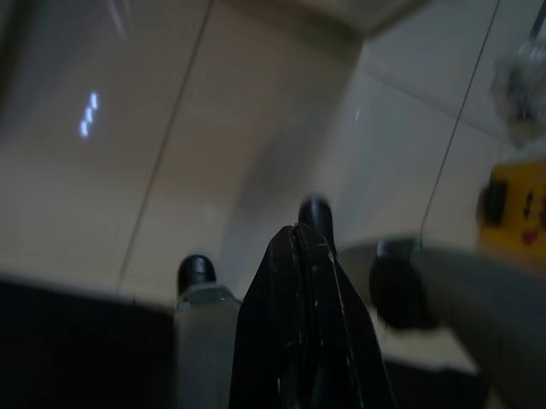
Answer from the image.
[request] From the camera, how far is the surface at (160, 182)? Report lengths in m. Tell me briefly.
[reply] Around 0.624 m.
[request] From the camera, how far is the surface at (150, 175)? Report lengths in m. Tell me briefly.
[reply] Around 0.619 m.
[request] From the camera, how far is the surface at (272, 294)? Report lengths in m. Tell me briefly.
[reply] Around 0.077 m.
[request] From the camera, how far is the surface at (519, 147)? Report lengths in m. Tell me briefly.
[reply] Around 0.799 m.
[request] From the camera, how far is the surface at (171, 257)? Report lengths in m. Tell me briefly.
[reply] Around 0.640 m.
